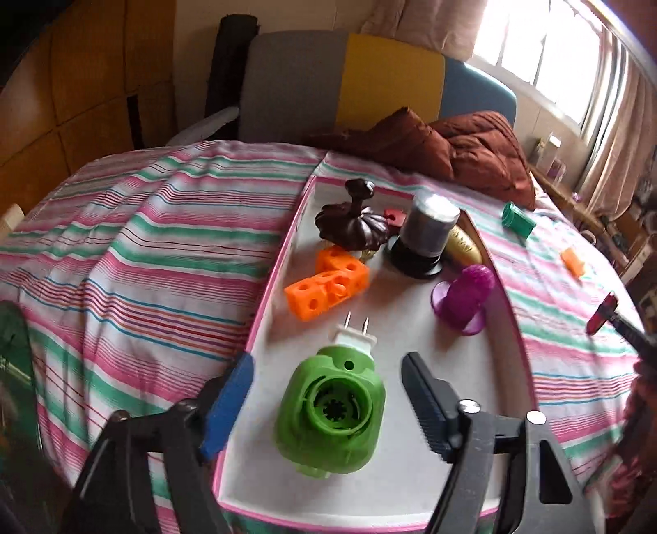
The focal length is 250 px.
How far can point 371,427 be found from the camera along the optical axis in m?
0.100

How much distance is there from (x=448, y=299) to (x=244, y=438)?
0.589 feet

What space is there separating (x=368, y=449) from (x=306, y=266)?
0.492ft

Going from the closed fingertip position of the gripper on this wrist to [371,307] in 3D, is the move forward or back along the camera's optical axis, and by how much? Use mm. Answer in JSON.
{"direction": "forward", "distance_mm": 59}

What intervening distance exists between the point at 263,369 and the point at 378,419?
3.07 inches

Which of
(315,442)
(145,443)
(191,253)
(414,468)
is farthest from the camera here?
(191,253)

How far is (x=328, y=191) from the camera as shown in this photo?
0.274 meters

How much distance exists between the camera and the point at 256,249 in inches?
8.87

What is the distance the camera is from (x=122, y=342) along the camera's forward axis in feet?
0.477

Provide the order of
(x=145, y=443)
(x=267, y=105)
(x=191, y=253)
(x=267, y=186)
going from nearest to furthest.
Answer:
1. (x=145, y=443)
2. (x=191, y=253)
3. (x=267, y=186)
4. (x=267, y=105)

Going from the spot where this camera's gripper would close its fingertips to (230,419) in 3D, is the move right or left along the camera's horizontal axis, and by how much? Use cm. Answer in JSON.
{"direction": "left", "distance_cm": 3.5}

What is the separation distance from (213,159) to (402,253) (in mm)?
336

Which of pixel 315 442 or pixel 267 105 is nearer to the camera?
pixel 315 442

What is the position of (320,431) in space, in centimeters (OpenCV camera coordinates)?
(-0.2, 6.1, 9.4)

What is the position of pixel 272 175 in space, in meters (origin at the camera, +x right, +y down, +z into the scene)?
(-0.075, -0.157, 0.325)

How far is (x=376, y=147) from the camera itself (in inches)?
14.71

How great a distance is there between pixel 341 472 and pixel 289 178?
0.331m

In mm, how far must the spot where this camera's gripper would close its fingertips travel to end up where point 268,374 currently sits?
44

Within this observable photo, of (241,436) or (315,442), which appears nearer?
(315,442)

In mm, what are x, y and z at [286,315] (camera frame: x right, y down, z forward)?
(-28, 20, 176)

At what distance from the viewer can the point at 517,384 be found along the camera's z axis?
13.7 centimetres

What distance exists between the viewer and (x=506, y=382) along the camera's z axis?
0.149 meters

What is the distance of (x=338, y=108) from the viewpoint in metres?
0.756

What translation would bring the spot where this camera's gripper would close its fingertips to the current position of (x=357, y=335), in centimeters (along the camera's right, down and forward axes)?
(1.9, -0.7, 1.3)

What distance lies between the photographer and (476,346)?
0.573ft

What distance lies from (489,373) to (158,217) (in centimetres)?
37.6

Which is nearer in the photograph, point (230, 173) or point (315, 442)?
point (315, 442)
